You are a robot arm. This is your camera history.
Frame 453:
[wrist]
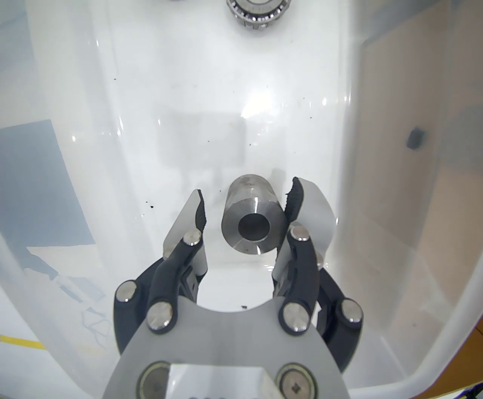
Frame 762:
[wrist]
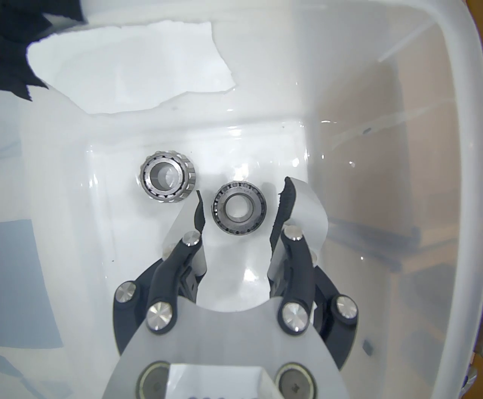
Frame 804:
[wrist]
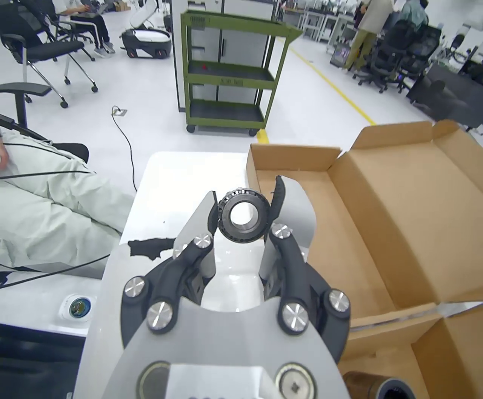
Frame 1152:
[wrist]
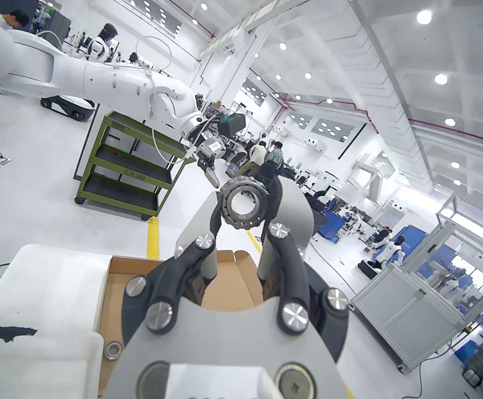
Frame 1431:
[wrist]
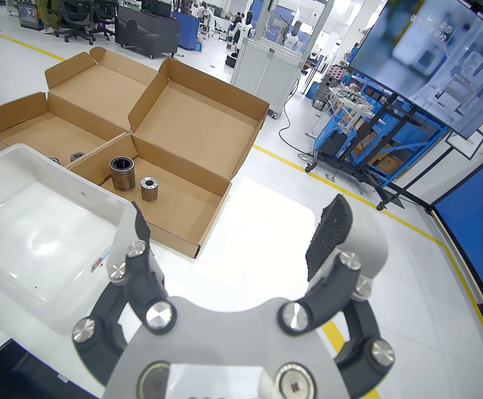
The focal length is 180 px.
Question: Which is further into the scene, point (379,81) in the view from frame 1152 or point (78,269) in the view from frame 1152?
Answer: point (379,81) in the view from frame 1152

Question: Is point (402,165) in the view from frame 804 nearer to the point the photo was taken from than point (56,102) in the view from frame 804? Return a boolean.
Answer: true

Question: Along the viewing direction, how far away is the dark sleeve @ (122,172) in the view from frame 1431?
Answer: roughly 15.8 inches

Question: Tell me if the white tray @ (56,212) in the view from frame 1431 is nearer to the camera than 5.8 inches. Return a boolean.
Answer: false

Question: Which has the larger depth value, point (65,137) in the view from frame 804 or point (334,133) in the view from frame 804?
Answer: point (334,133) in the view from frame 804

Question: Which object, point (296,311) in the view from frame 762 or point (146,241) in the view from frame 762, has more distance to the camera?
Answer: point (146,241) in the view from frame 762

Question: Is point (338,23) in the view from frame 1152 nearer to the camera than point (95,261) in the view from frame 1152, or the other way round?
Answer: point (95,261) in the view from frame 1152

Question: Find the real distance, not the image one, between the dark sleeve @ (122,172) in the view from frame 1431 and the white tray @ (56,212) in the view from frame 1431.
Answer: roughly 6.1 inches

